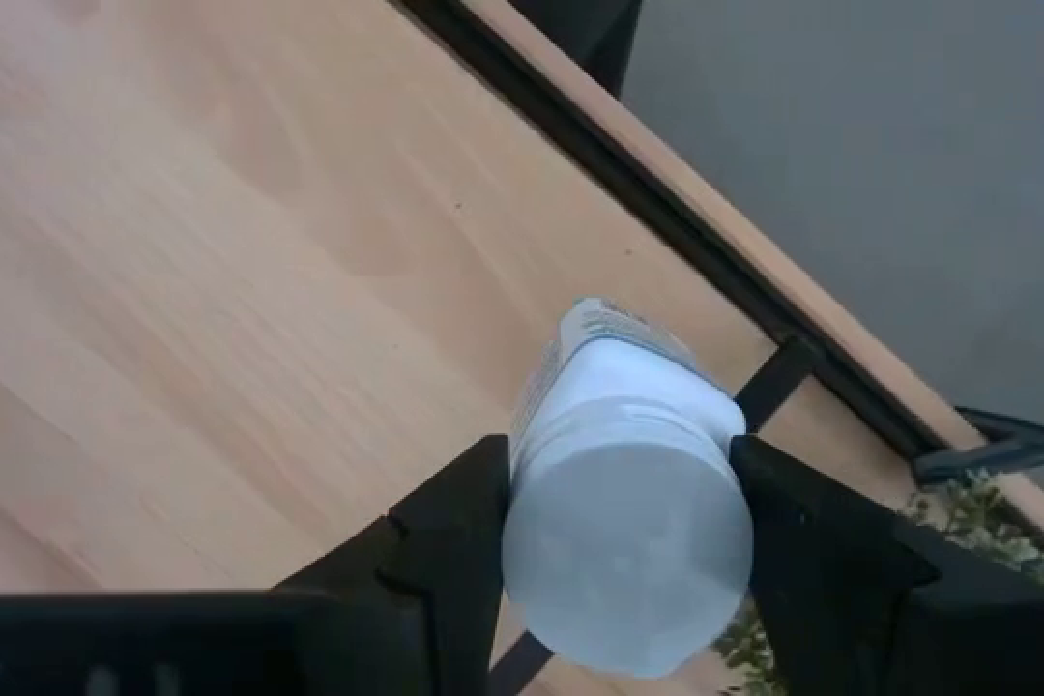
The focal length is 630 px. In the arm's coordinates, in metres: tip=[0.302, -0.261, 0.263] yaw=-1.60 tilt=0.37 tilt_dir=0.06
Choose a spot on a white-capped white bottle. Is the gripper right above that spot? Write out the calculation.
White-capped white bottle: at (627, 507)
Going straight down, the gripper lands at: (627, 457)
Offset right in the picture ≈ -0.001 m
Offset up in the picture ≈ -0.004 m
Picture right, in the arm's axes = (cos(yaw), sin(yaw)) = (cos(-1.60), sin(-1.60)) = (-0.029, -1.000)
Picture up, in the arm's axes = (-sin(yaw), cos(yaw)) = (1.000, -0.029)
Move = offset right * picture right + offset up * picture up = -0.001 * (-0.029, -1.000) + (-0.004) * (1.000, -0.029) = (-0.004, 0.001) m
Target = tip + move = (0.302, -0.261) + (-0.004, 0.001) = (0.298, -0.260) m
Length of the move = sqrt((-0.004)^2 + 0.001^2) = 0.004 m
Lined up (within 0.02 m)? 0.004 < 0.02, so yes
